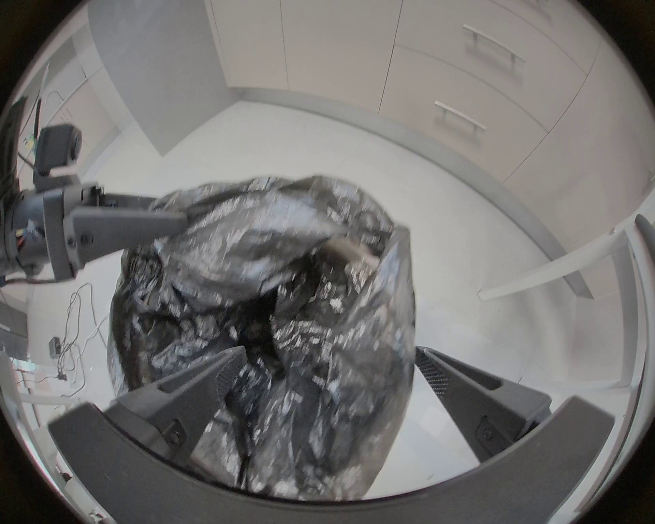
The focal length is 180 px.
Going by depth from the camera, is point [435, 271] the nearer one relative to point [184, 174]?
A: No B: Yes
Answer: B
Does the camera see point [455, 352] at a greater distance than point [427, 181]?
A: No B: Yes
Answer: A
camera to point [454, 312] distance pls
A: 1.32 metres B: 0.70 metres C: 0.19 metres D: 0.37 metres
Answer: D
